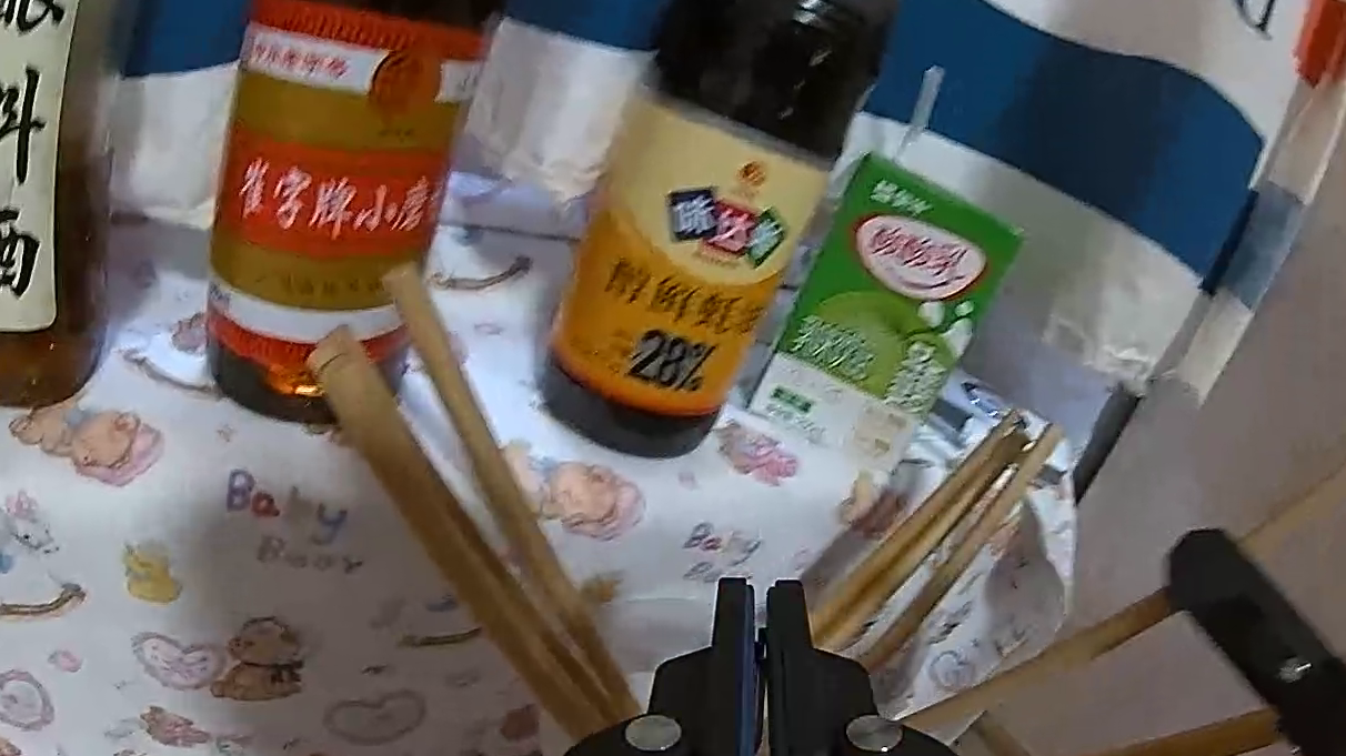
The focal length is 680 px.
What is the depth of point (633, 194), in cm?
16.9
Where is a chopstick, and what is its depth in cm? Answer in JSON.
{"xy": [404, 283], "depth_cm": 12.6}
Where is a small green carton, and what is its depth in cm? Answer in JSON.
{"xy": [904, 279], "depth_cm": 23.5}
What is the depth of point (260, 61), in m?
0.101
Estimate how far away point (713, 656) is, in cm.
9.8
